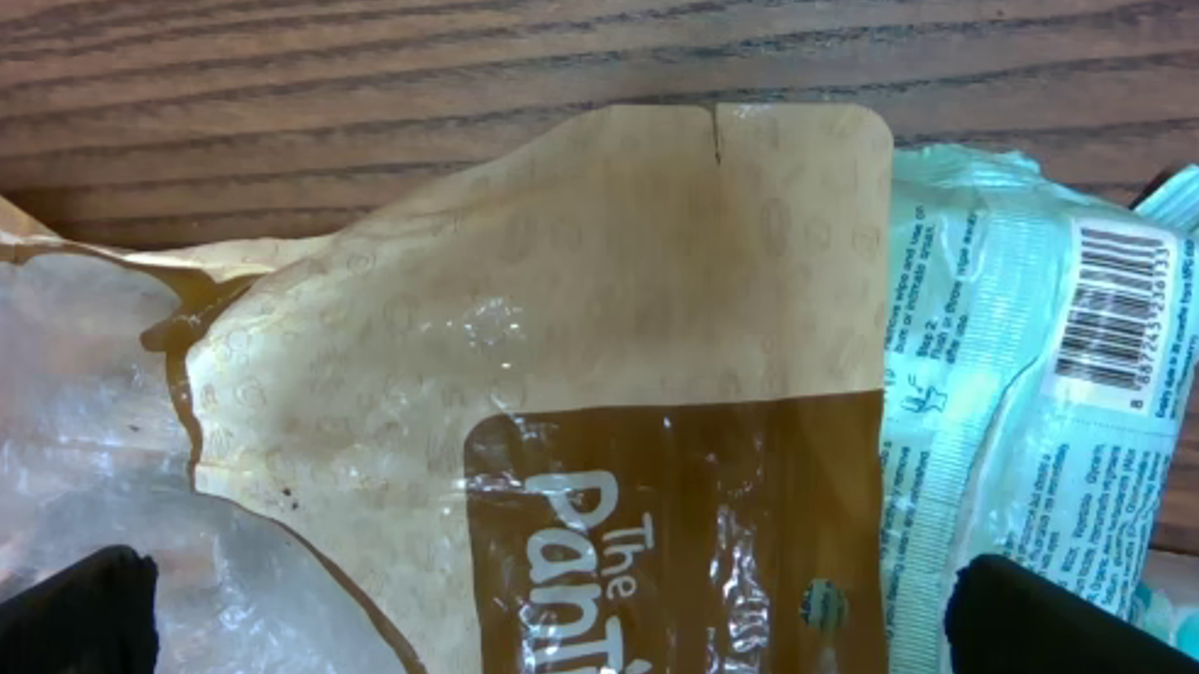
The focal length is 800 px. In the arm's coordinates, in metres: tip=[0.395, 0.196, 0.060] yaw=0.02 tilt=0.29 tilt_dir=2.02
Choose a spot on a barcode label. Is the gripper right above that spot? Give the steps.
Barcode label: at (1126, 255)
Spot straight below the gripper: (590, 523)
Offset right in the image ≈ 0.080 m
Offset up in the image ≈ 0.037 m
Image right, in the arm's axes = (cos(yaw), sin(yaw)) = (cos(0.02), sin(0.02)) = (1.000, 0.020)
Image up, in the arm's axes = (-sin(yaw), cos(yaw)) = (-0.020, 1.000)
Move = offset right × image right + offset up × image up = 0.080 × (1.000, 0.020) + 0.037 × (-0.020, 1.000) = (0.079, 0.039) m
Goal = tip + move = (0.395, 0.196) + (0.079, 0.039) = (0.474, 0.235) m
Distance to move = √(0.079² + 0.039²) = 0.088 m
Lined up (within 0.02 m)? 0.088 ≥ 0.02, so no
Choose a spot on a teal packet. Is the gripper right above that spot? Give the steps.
Teal packet: at (1056, 294)
Spot straight below the gripper: (590, 523)
Offset right in the image ≈ 0.069 m
Offset up in the image ≈ 0.032 m
Image right, in the arm's axes = (cos(yaw), sin(yaw)) = (cos(0.02), sin(0.02)) = (1.000, 0.020)
Image up, in the arm's axes = (-sin(yaw), cos(yaw)) = (-0.020, 1.000)
Move = offset right × image right + offset up × image up = 0.069 × (1.000, 0.020) + 0.032 × (-0.020, 1.000) = (0.068, 0.033) m
Goal = tip + move = (0.395, 0.196) + (0.068, 0.033) = (0.463, 0.229) m
Distance to move = √(0.068² + 0.033²) = 0.076 m
Lined up (within 0.02 m)? 0.076 ≥ 0.02, so no
